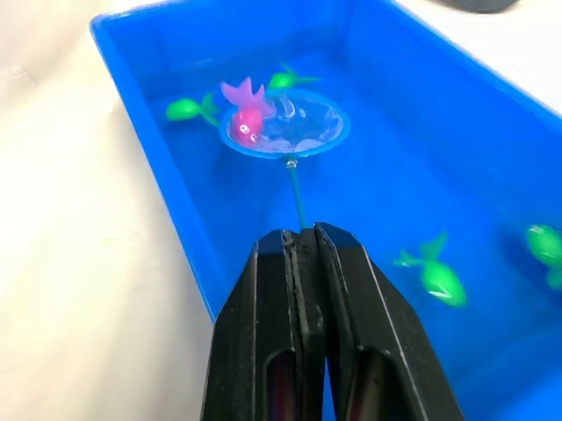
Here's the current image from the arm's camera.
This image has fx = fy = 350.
(1) What's the camera's distance to the pink fish at <246, 117>, in centimetres? Leave out the unit.
Solution: 22.0
(2) The spot at <136, 300> nearer to the lens than the spot at <350, 103>?
Solution: Yes
(3) Which lies at a shorter distance from the camera: the spot at <54, 259> or the spot at <314, 40>?
Solution: spot at <54, 259>
(4) Distance of the spot at <307, 110> from the lens, in centimetres? Leave out the unit.
Solution: 21.6
